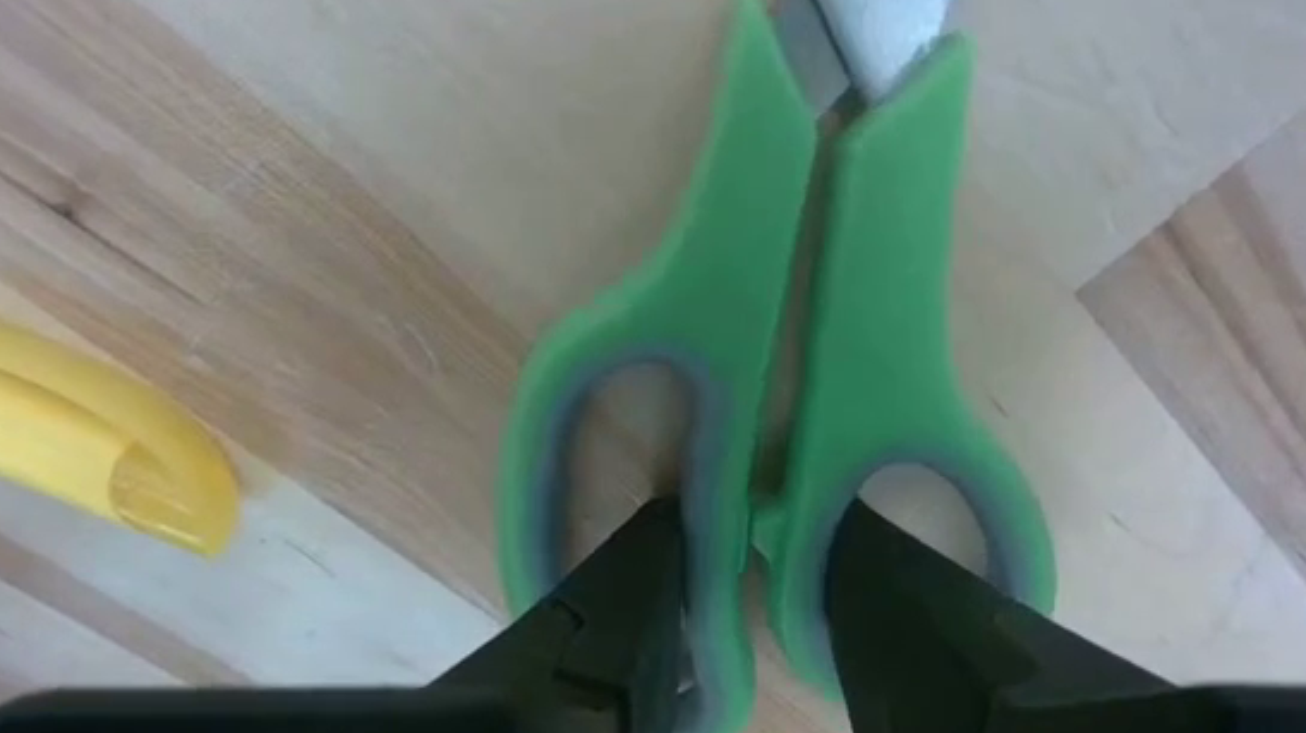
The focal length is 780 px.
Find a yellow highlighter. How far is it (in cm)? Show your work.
Pixel: (17, 403)
Edge pixels: (37, 490), (91, 357)
Span in pixels = sqrt((91 - 37)^2 + (490 - 357)^2) = 144 px
True span ≈ 1.6 cm
Distance from the camera = focal length * true span / span in pixels = 780 * 1.6 / 144 = 8.7 cm
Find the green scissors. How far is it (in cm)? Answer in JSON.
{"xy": [688, 317], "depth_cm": 8.8}
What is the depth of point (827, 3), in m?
0.077
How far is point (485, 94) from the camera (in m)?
0.082
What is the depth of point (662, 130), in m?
0.084
